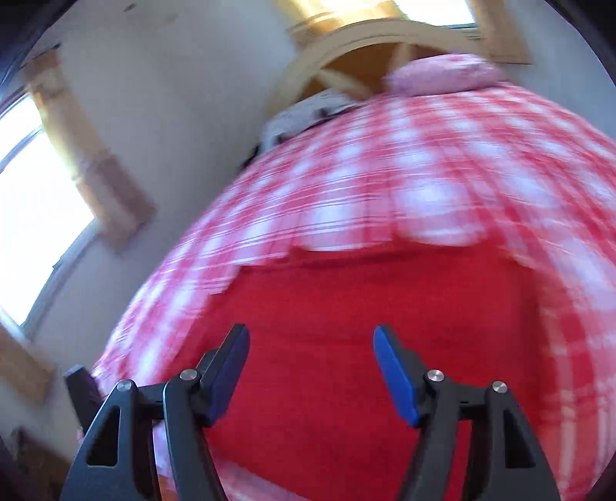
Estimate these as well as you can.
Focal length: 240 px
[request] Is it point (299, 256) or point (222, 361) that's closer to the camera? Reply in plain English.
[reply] Point (222, 361) is closer.
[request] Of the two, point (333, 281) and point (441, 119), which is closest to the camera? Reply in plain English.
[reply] Point (333, 281) is nearer the lens.
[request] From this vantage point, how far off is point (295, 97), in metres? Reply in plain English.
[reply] 1.380 m.
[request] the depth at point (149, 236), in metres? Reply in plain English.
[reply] The camera is 1.304 m from point (149, 236).
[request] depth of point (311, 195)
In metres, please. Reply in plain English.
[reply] I'd say 0.472 m.
